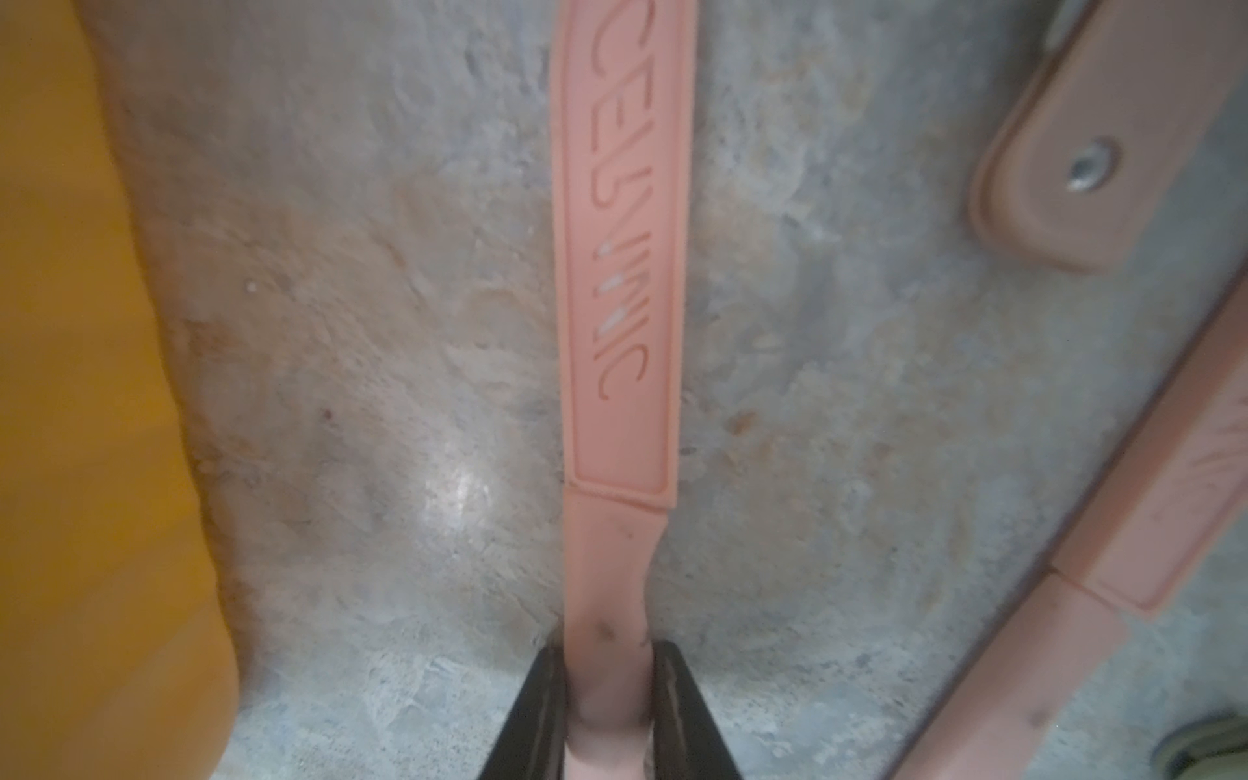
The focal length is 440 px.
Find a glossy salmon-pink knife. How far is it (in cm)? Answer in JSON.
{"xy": [600, 93], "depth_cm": 6.0}
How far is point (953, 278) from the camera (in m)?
0.070
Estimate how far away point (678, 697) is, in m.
0.076
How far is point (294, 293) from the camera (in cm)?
7.3
